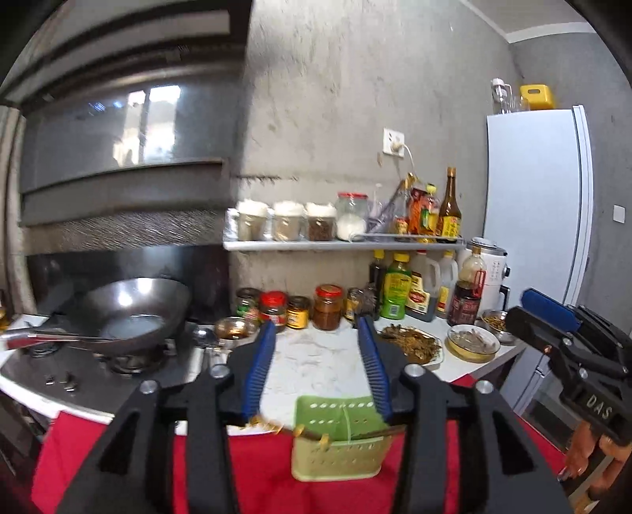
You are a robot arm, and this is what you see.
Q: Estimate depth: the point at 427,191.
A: Around 71.7 cm.
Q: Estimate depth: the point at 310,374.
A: Around 54.9 cm.
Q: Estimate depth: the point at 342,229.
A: Around 66.6 cm.
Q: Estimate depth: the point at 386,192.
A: Around 67.3 cm.
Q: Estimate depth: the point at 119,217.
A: Around 55.3 cm.
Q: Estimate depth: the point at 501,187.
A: Around 81.4 cm.
